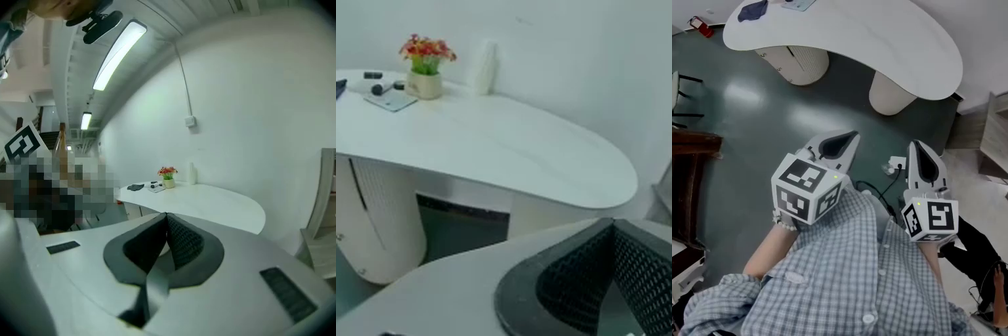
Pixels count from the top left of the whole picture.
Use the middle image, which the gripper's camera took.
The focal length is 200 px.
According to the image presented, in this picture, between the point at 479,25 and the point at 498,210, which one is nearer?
the point at 479,25

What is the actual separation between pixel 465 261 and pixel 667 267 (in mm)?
77

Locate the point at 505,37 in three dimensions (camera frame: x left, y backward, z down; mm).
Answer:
(32, -733, -490)

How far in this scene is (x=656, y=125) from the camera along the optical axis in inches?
31.09

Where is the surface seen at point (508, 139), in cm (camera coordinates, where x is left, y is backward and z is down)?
(-1.0, -60.2, -7.9)

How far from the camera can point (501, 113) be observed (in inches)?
28.71

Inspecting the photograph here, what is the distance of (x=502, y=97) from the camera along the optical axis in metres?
0.858

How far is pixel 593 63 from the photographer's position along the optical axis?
70.4 centimetres

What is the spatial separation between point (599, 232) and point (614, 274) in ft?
0.097

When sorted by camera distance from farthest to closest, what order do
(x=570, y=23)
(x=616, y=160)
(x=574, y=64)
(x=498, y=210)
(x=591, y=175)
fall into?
(x=498, y=210) > (x=574, y=64) > (x=570, y=23) > (x=616, y=160) > (x=591, y=175)

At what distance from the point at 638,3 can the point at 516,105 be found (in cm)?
66.0

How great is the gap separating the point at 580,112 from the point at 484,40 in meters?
0.496

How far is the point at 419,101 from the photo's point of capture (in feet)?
2.285

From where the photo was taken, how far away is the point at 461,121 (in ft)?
2.099

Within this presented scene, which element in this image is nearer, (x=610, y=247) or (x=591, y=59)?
(x=610, y=247)

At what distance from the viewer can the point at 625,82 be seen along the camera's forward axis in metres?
0.714

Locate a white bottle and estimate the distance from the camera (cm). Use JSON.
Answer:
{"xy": [483, 68], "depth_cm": 77.1}

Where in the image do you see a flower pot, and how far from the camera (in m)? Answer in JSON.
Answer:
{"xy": [426, 65], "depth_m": 0.663}

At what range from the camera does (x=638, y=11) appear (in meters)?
0.536
